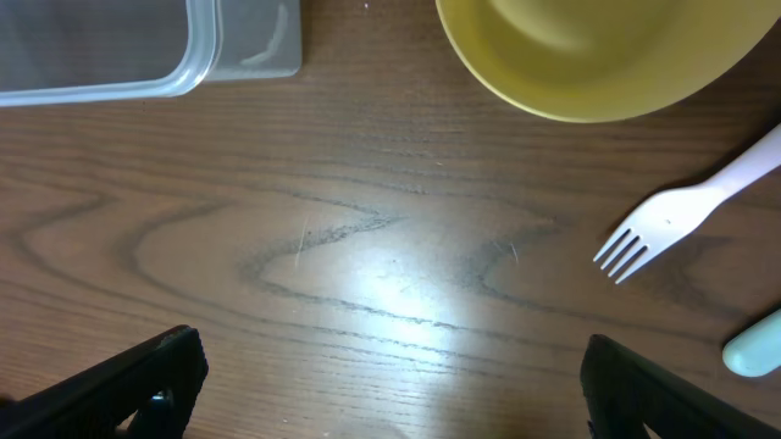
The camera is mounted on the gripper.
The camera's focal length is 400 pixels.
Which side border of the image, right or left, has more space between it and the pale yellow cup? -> Left
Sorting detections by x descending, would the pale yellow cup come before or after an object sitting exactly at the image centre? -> Before
